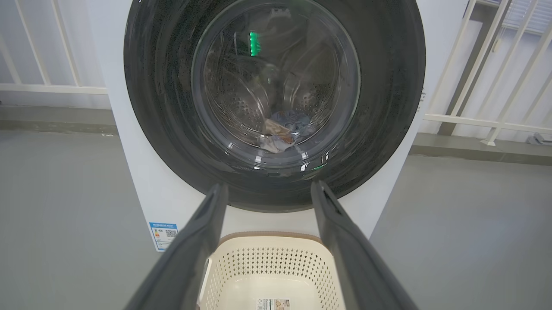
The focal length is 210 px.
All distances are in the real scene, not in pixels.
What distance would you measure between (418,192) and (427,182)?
125 mm

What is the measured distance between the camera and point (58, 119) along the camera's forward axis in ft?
3.447

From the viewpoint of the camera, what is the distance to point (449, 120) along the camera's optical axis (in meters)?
1.315

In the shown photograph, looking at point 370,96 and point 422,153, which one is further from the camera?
point 422,153

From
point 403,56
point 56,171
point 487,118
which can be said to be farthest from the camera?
point 487,118

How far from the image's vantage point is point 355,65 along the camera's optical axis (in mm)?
350

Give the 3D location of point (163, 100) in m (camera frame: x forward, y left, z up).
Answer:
(0.351, 0.185, 0.081)

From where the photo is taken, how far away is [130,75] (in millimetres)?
325

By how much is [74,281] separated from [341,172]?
698 mm

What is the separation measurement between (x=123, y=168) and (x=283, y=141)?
76.8 cm

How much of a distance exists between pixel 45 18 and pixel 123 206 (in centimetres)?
95.5

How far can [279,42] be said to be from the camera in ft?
1.194

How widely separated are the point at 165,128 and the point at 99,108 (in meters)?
1.143

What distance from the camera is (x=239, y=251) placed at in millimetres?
517

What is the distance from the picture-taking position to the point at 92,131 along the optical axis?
3.578 feet

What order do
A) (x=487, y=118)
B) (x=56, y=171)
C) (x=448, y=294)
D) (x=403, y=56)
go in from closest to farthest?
(x=403, y=56)
(x=448, y=294)
(x=56, y=171)
(x=487, y=118)

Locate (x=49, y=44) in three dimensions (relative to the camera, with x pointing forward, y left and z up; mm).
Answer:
(940, 1068, 502)

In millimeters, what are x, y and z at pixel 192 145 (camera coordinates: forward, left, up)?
(398, 153, 7)

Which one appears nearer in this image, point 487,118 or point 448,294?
point 448,294

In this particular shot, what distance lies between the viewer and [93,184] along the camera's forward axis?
0.796 meters

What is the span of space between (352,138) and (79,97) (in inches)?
56.10

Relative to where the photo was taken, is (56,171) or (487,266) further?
(56,171)

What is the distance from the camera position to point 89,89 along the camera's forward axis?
105.1 centimetres
